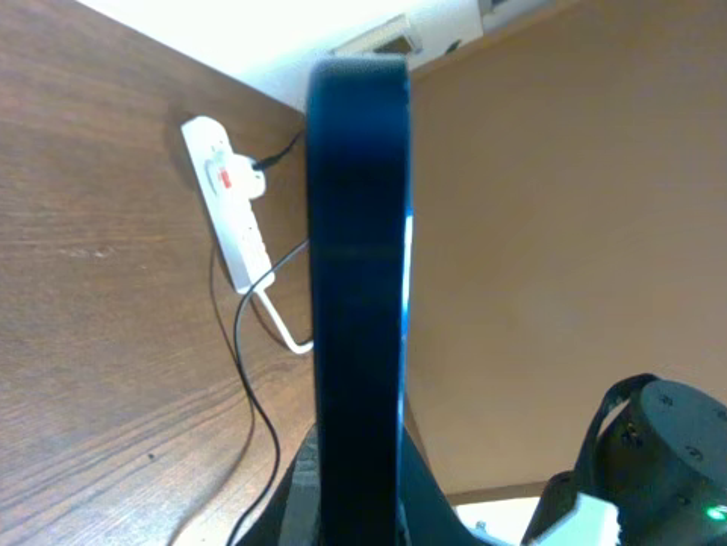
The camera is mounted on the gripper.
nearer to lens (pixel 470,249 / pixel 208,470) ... pixel 208,470
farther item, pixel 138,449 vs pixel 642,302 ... pixel 642,302
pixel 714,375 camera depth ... 80 centimeters
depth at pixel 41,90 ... 40 centimeters
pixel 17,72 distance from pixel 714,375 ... 100 centimeters
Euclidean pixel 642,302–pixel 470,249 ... 30 centimeters
